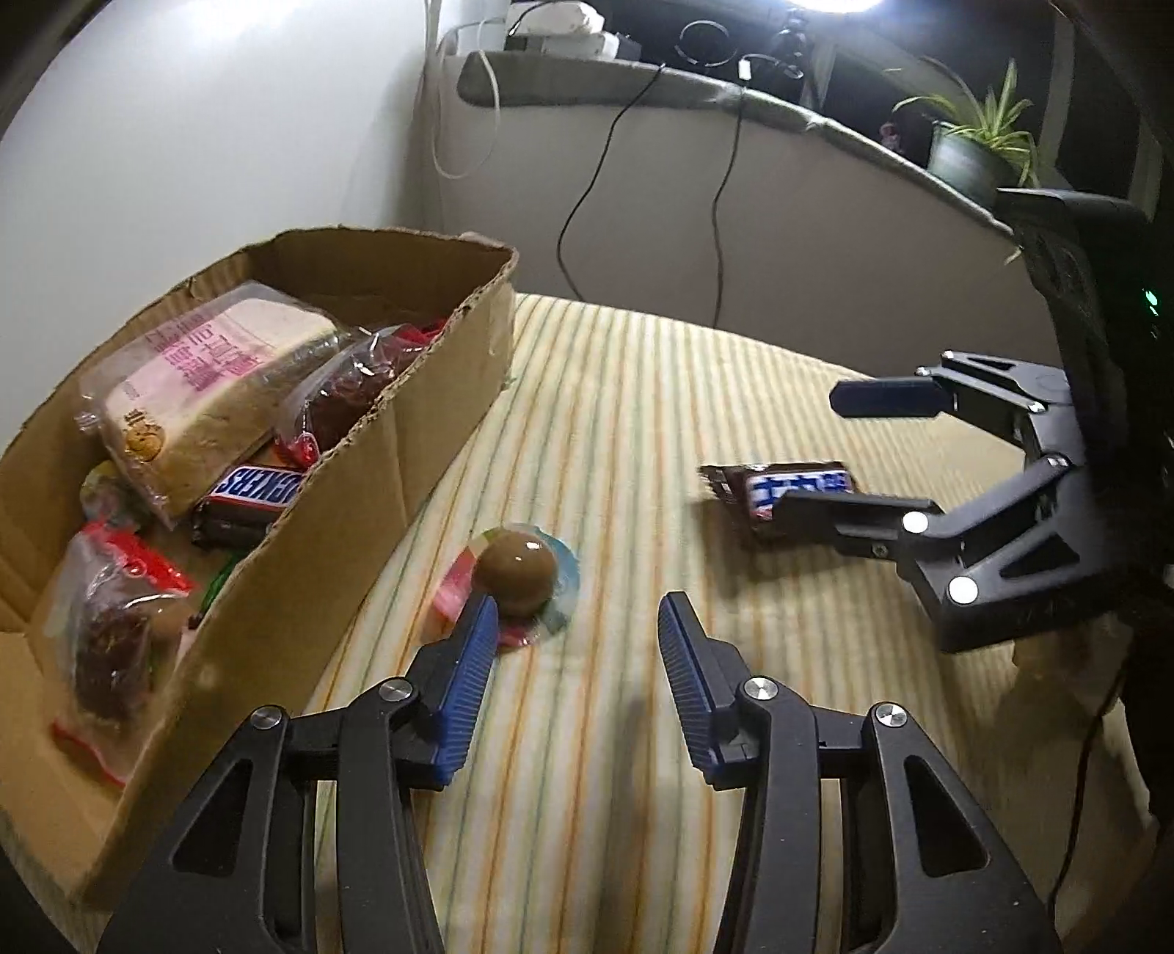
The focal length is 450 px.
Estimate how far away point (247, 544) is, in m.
0.120
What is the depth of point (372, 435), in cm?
9.8
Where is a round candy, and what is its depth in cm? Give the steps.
Location: (515, 568)
Opposite edges: (488, 544), (546, 603)
Apparent span = sqrt((546 - 488)**2 + (603 - 544)**2) = 83 px
True span ~ 2.5 cm
Depth = focal length * true span / apparent span = 450 * 2.5 / 83 = 13.6 cm
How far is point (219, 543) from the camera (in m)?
0.121
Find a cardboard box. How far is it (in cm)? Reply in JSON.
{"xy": [271, 634], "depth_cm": 7.6}
